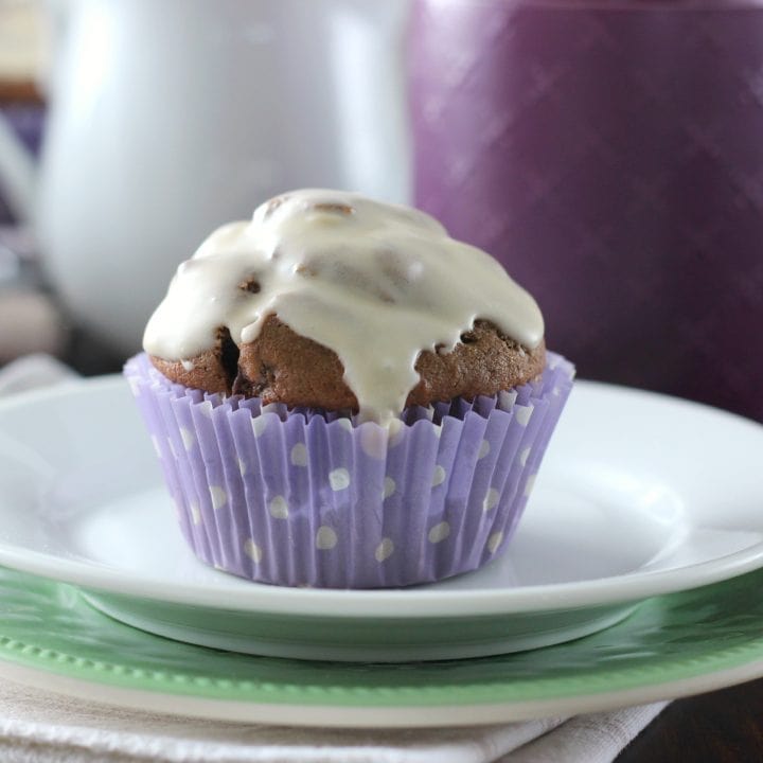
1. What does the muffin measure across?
0.065m
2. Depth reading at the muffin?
0.324m
